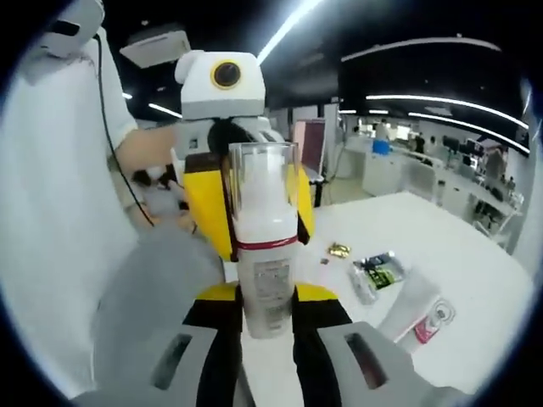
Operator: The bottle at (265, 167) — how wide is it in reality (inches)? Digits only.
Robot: 1.0
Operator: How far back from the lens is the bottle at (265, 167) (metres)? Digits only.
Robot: 0.068
